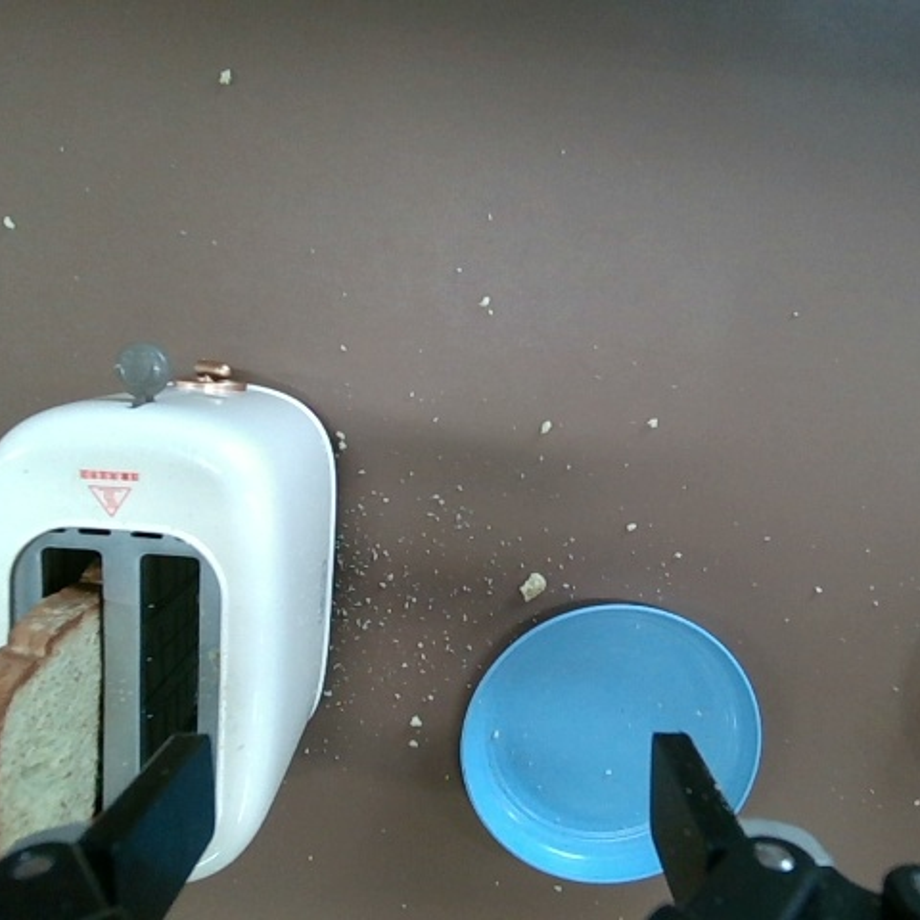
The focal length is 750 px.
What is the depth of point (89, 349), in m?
0.453
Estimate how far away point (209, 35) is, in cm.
42.7
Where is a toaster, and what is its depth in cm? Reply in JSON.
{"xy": [192, 483], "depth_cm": 30.7}
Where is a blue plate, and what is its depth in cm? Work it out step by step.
Location: (566, 710)
Edge pixels: (490, 832), (726, 648)
Size in the image = sqrt((726 - 490)^2 + (832 - 648)^2) = 299 px
Real size: about 19.8 cm
Depth = focal length * real size / size in the image = 750 * 19.8 / 299 = 49.7 cm
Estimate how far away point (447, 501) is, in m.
0.479
